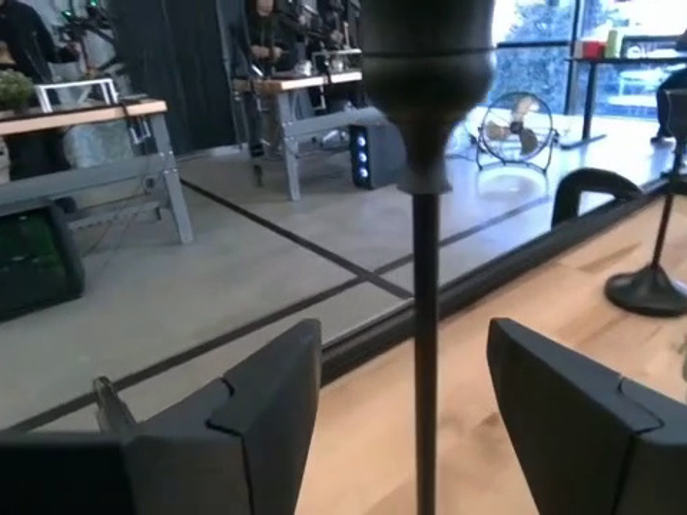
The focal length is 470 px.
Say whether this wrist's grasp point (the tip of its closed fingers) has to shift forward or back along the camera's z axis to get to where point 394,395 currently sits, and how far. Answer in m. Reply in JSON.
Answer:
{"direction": "forward", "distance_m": 0.229}

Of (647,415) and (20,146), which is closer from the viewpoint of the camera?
(647,415)

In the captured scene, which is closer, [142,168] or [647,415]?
[647,415]

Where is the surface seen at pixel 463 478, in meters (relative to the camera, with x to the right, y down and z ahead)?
(0.068, 0.126, 0.259)

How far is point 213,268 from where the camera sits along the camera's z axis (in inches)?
107.38

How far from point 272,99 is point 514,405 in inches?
150.57

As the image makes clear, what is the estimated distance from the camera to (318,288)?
2392 millimetres

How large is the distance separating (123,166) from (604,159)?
141.84 inches

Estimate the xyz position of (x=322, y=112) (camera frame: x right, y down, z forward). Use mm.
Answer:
(-170, -1225, 3936)

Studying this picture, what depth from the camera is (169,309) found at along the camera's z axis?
91.66 inches

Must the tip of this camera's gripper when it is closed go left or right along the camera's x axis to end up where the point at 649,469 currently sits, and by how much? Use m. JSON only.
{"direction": "right", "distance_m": 0.022}

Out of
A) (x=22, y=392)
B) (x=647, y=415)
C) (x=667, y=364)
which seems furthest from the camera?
(x=22, y=392)

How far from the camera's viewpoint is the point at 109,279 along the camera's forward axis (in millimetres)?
2714

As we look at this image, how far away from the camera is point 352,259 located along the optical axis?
266.3 cm

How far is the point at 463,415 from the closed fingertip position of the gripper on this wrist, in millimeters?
219

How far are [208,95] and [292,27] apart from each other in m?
1.363

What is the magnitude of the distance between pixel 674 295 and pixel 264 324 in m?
1.877

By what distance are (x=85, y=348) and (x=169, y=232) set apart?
1.377 metres

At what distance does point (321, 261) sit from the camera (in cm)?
268.2

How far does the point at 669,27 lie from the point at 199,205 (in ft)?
13.462

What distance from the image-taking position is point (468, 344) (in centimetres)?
36.8

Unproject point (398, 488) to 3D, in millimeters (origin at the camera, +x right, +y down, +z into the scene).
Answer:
(33, 136, 268)

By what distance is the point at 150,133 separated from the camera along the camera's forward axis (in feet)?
9.733

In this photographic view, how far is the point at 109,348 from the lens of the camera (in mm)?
2060

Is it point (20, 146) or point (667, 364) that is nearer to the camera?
point (667, 364)

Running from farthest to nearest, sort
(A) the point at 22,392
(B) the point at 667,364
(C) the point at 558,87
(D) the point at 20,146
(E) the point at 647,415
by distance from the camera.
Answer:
(C) the point at 558,87, (D) the point at 20,146, (A) the point at 22,392, (B) the point at 667,364, (E) the point at 647,415

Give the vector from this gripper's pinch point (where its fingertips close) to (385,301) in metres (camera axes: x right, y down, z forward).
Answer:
(0.189, 0.189, 2.102)
